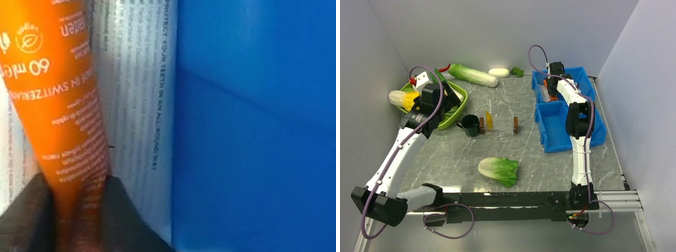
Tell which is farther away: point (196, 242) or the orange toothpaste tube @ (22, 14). point (196, 242)
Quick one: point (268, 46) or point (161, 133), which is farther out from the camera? point (161, 133)
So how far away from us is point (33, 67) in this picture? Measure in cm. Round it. about 12 centimeters
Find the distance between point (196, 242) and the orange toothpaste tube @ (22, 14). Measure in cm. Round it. about 9 centimeters
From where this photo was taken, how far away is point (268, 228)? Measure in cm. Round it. about 12 centimeters
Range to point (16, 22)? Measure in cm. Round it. about 11 centimeters
